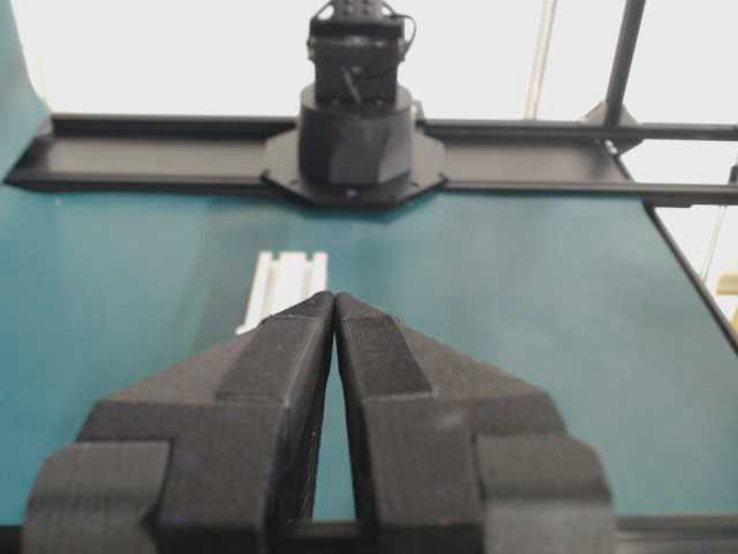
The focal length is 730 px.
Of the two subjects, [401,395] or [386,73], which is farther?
[386,73]

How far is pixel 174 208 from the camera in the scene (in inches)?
31.45

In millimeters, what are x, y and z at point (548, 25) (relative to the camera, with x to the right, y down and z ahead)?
(305, -391, 1162)

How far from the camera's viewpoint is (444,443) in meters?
0.089

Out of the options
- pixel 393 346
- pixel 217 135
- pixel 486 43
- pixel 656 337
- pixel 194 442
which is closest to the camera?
pixel 194 442

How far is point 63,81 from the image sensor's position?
115.9 centimetres

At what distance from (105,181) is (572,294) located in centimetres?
52.1

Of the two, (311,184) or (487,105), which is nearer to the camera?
(311,184)

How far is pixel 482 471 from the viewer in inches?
3.40

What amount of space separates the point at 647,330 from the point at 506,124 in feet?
1.448

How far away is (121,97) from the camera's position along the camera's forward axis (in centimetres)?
118.3

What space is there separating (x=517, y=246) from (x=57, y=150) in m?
0.582

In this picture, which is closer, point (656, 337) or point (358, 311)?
point (358, 311)

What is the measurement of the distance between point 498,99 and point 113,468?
122.2 centimetres

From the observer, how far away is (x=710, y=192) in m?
0.838

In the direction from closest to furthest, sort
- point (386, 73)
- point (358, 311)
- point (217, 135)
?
point (358, 311)
point (386, 73)
point (217, 135)

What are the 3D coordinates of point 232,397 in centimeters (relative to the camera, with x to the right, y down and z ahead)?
(-1.7, 1.7, 9.9)

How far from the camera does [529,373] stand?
577 mm

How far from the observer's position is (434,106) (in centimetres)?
123.2

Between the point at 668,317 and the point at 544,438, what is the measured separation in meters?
0.610

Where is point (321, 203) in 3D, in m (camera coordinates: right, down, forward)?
(-0.038, -0.074, 0.790)

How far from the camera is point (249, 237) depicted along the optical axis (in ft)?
2.457

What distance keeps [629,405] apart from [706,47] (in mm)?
933
